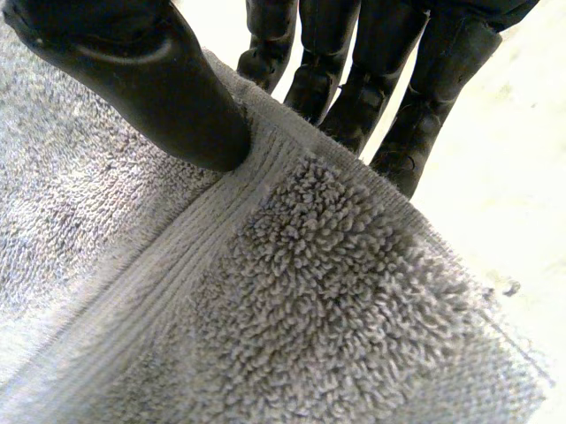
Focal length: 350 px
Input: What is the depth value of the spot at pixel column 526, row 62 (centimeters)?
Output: 51.9
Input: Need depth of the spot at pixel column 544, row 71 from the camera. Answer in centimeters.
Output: 50.9
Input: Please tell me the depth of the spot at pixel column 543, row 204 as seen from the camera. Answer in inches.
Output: 20.9
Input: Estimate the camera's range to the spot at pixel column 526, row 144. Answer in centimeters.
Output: 53.2
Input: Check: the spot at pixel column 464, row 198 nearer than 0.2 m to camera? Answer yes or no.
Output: no
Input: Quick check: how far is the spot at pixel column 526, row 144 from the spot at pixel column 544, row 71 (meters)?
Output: 0.107
